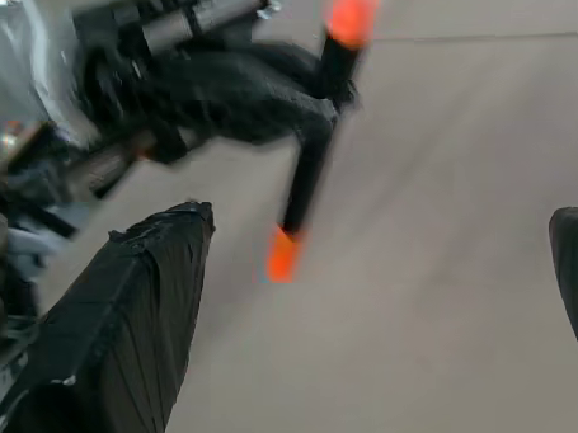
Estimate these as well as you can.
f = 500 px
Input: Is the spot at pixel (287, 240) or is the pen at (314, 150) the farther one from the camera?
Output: The spot at pixel (287, 240).
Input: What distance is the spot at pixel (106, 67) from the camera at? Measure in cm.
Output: About 16.9 centimeters.
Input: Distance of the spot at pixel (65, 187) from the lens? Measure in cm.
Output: About 16.0 centimeters.
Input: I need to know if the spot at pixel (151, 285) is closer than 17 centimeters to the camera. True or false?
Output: True.
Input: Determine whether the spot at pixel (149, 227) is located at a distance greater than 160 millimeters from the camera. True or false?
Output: False.
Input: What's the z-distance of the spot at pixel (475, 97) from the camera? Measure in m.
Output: About 0.276 meters.
